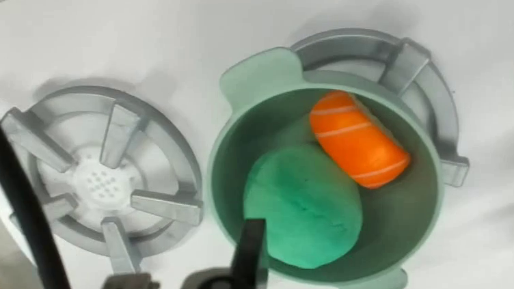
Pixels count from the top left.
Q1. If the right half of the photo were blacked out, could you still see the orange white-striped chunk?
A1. no

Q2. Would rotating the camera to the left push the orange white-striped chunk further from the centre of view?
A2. yes

